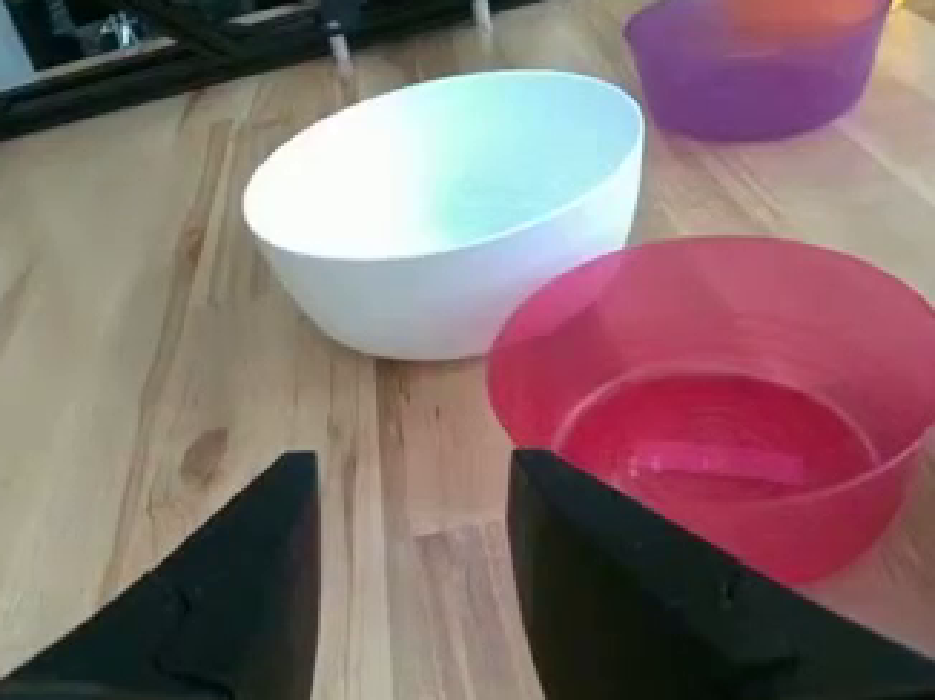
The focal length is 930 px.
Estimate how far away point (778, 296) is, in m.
0.28
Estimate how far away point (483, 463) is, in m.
0.30
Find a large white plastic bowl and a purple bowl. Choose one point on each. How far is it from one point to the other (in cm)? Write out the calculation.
Large white plastic bowl: pixel (457, 185), depth ≈ 42.9 cm
Purple bowl: pixel (752, 47), depth ≈ 43.3 cm
Gap across the image ≈ 15.3 cm
Depth gap = 43.3 - 42.9 = 0.4 cm
Distance = √(gap across the image² + depth gap²) = √(15.3² + 0.4²) = 15.3 cm
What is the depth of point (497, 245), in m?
0.30
